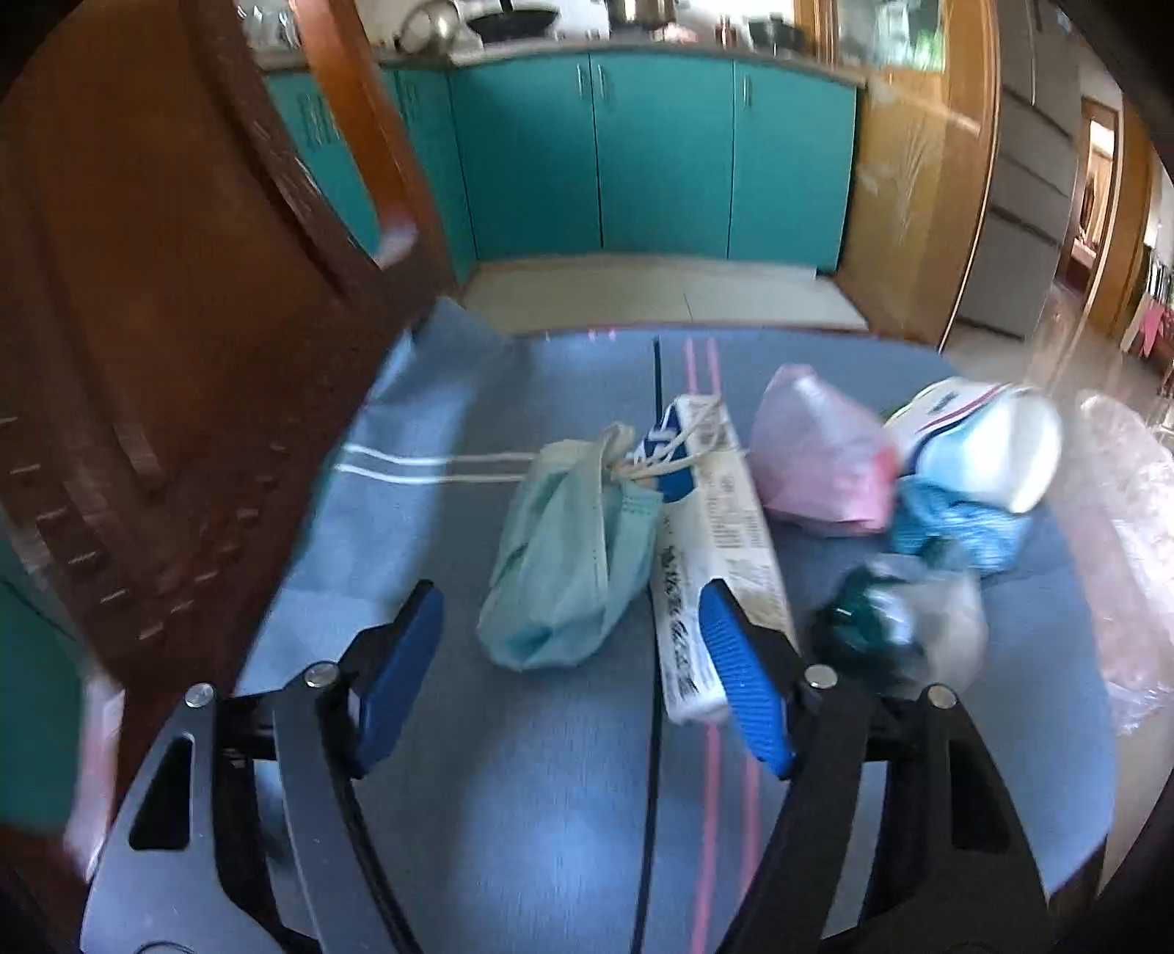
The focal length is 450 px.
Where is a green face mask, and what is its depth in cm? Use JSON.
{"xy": [564, 579], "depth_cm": 13.1}
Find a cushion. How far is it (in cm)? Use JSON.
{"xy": [513, 807], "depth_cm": 12.0}
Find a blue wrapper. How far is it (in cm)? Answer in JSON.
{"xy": [953, 528], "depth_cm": 13.7}
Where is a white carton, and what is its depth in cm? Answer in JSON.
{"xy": [723, 557], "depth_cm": 13.8}
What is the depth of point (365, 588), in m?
0.183
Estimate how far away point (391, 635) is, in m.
0.086
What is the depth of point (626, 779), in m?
0.124
